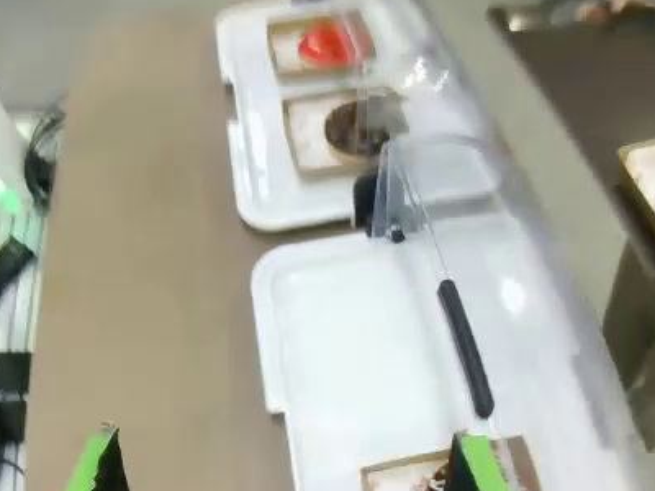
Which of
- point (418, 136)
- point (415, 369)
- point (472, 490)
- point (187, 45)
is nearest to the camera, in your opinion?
point (472, 490)

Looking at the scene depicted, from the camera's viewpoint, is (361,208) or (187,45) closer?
(361,208)

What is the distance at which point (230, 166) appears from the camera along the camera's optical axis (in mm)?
731

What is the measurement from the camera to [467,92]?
54.0 centimetres

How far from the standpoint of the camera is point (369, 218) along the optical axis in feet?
2.002

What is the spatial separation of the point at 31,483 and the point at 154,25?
2.522 ft

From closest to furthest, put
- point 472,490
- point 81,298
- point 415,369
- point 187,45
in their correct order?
1. point 472,490
2. point 415,369
3. point 81,298
4. point 187,45

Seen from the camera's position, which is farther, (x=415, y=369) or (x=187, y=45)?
(x=187, y=45)

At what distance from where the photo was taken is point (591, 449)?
490mm

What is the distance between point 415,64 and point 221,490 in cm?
43.4

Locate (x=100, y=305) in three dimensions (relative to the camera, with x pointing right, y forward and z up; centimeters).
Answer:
(-24.9, 61.9, -6.5)

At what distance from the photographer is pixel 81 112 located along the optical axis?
828 millimetres

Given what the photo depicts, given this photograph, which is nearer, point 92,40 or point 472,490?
point 472,490

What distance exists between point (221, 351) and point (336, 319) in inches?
4.67

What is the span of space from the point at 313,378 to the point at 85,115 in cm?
54.4

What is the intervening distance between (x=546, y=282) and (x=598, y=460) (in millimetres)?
196

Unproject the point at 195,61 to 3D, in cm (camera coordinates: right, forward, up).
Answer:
(-19.8, 87.5, 28.8)

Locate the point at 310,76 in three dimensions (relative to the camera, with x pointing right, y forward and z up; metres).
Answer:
(-0.020, 0.803, 0.235)

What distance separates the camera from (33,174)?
3.015 ft

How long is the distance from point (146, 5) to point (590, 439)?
2.747 m

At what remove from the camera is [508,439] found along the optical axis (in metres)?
0.496

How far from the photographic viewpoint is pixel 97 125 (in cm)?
80.5

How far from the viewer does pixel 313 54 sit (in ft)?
2.642
